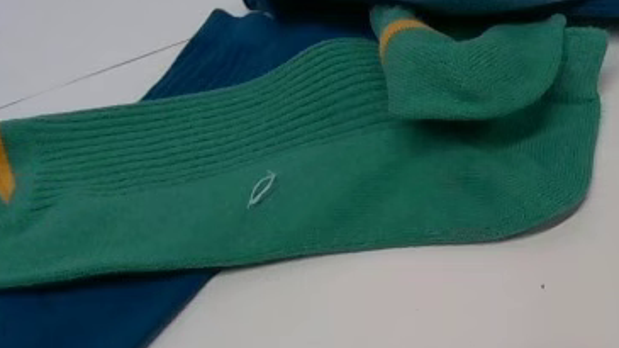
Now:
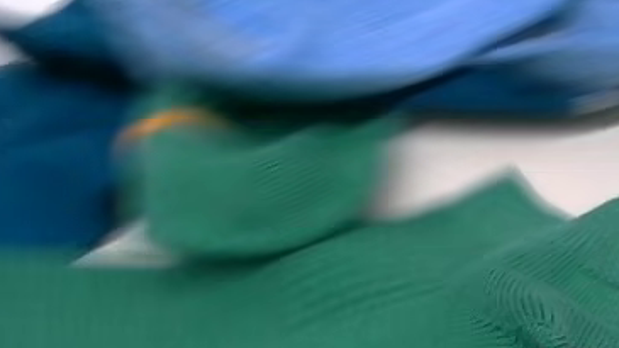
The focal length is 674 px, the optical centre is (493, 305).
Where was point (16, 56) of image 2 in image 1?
[259, 1]
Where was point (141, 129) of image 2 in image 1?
[392, 36]
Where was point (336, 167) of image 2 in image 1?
[534, 60]
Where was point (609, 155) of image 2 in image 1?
out of view
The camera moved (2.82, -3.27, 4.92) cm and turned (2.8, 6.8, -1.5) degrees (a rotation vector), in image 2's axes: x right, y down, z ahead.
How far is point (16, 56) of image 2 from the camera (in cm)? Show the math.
In image 1: (259, 1)
Lens distortion: small
Without the rotation = (259, 1) rotated by (-2.8, -6.8, 1.5) degrees = (179, 19)
Shift in x = 179 - 16 = 163 px
Pixels from centre = 179 - 493 = -314 px
Depth = (focal length * move right - pixels from centre * move ahead) / shift = (674 * 2.82 - (-314) * 4.92) / 163 = (1900.68 - (-1544.88)) / 163 = 3445.56 / 163 = 21.1 cm
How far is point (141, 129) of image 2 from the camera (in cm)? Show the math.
In image 1: (392, 36)
Lens distortion: small
Without the rotation = (392, 36) rotated by (-2.8, -6.8, 1.5) degrees = (318, 64)
Shift in x = 318 - 141 = 177 px
Pixels from centre = 318 - 493 = -175 px
Depth = (focal length * move right - pixels from centre * move ahead) / shift = (674 * 2.82 - (-175) * 4.92) / 177 = (1900.68 - (-861)) / 177 = 2761.68 / 177 = 15.6 cm
